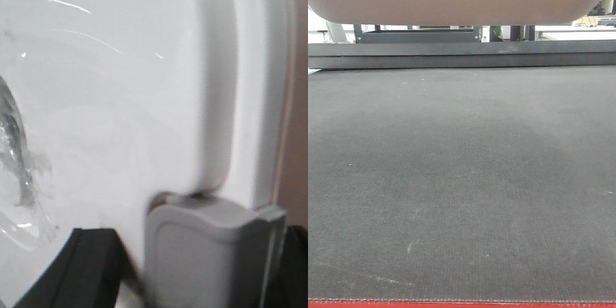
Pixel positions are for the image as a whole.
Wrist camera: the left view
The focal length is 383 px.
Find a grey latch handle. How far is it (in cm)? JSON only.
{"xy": [206, 263], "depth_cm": 8.2}
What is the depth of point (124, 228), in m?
0.108
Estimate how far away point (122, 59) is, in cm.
9.0
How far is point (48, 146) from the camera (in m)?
0.130
